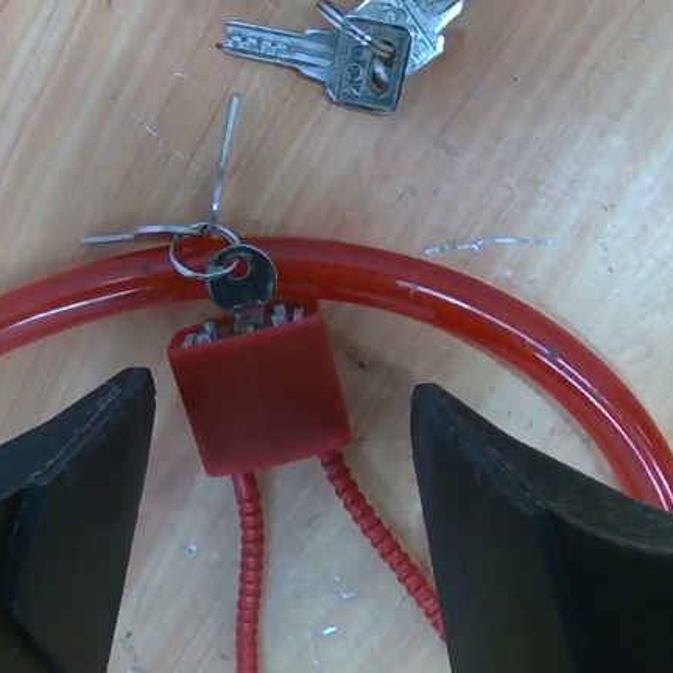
Question: How much more must the gripper move forward for its fingers to be level with the key at (327, 56)?
A: 2.5 centimetres
B: 10.6 centimetres
C: 1.2 centimetres
D: 5.1 centimetres
Answer: D

Question: How much left-right adjustment before the fingers are lined up with the key at (327, 56)?
Answer: 0.9 centimetres right

